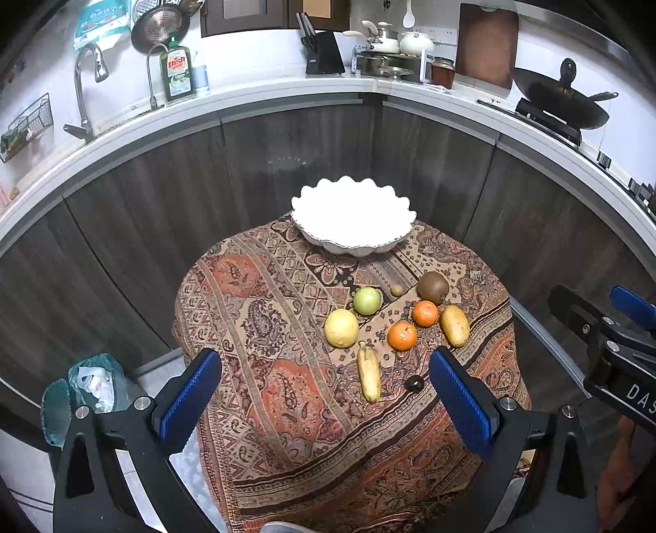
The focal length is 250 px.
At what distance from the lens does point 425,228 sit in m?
0.604

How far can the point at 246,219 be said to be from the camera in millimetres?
650

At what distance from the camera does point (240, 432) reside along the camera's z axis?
0.273 m

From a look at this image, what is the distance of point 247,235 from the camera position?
58.5cm

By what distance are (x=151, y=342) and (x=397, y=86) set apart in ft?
3.521

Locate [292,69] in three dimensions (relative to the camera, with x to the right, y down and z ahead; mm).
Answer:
(-146, -945, 853)

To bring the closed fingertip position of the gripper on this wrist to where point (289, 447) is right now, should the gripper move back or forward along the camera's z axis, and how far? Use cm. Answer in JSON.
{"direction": "forward", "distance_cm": 14.6}

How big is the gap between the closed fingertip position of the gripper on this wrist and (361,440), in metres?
0.247

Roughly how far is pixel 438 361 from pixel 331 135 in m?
0.676

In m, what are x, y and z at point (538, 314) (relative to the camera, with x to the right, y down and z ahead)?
(0.524, 0.089, 0.454)

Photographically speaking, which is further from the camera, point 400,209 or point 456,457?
point 400,209

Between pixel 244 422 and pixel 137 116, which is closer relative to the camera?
pixel 244 422

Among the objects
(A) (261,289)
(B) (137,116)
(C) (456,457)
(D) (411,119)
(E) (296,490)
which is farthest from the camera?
(B) (137,116)

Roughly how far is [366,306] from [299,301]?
0.123 meters

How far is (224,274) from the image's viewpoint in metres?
0.500

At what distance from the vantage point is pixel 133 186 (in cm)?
40.5

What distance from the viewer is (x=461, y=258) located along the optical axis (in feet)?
1.741

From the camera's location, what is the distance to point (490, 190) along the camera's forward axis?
0.457 m

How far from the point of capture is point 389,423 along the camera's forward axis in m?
0.309

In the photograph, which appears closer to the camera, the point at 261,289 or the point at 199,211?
the point at 261,289

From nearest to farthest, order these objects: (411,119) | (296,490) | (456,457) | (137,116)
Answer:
(296,490)
(456,457)
(411,119)
(137,116)

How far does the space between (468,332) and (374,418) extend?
0.213 m

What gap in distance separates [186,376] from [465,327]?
0.420 metres

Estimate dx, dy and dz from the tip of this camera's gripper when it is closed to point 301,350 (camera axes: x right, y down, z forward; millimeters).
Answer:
(-37, 80, 258)

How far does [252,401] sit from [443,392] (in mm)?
312

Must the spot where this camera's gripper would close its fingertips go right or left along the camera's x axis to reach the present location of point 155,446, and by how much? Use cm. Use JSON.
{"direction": "left", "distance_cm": 4.7}

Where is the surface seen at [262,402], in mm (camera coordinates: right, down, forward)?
(-91, 180, 329)
